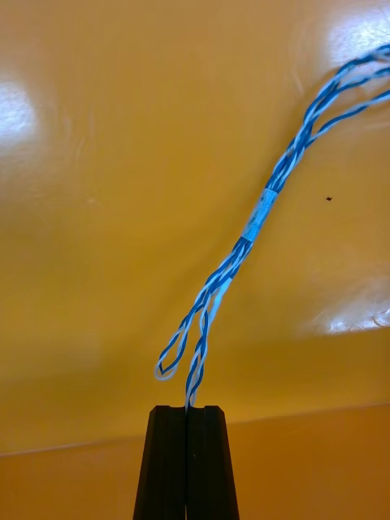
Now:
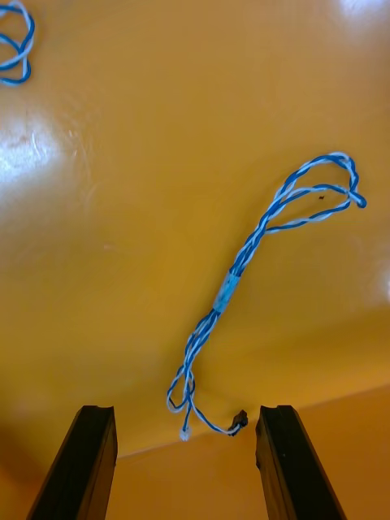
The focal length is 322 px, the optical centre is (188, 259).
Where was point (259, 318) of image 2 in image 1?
[236, 315]
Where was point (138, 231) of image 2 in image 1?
[131, 191]
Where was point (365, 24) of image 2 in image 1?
out of view
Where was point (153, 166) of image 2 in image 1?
[167, 121]
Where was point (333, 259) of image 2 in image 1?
[324, 266]
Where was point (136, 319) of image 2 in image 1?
[103, 290]
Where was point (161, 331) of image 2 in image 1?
[128, 309]
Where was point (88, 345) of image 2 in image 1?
[41, 311]
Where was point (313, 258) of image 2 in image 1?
[305, 261]
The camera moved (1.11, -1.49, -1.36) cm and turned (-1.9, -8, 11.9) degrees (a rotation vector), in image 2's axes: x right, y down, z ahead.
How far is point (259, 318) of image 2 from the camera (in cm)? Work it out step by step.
Same point in image 1: (236, 315)
Lens distortion: small
Corrected for the turn = (236, 315) rotated by (1.9, 8, -11.9) degrees = (292, 290)
Shift in x = 292 - 259 = 33 px
Pixels from centre = 292 - 188 = 104 px
Depth = (focal length × move right - pixels from centre × move ahead) / shift = (322 × 1.11 - 104 × (-1.36)) / 33 = (357.42 - (-141.44)) / 33 = 498.86 / 33 = 15.1 cm
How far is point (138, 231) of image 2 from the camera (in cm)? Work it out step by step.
Same point in image 1: (131, 191)
Lens distortion: small
Corrected for the turn = (131, 191) rotated by (1.9, 8, -11.9) degrees = (162, 190)
Shift in y = 190 - 231 = -41 px
Pixels from centre = 190 - 259 = -69 px
Depth = (focal length × move down - pixels from centre × move ahead) / shift = (322 × (-1.49) - (-69) × (-1.36)) / (-41) = (-479.78 - 93.84) / (-41) = -573.62 / (-41) = 14.0 cm
